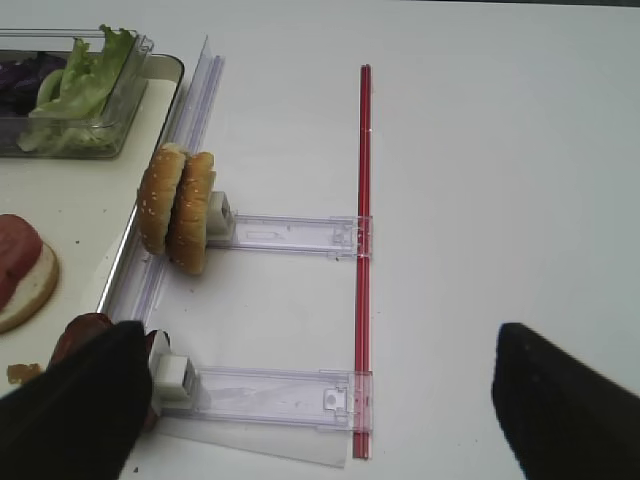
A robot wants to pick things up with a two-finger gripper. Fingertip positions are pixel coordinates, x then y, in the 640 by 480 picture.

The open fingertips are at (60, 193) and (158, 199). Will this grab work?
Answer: No

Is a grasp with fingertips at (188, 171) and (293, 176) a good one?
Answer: No

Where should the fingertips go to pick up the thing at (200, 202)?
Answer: [[129, 196], [226, 198]]

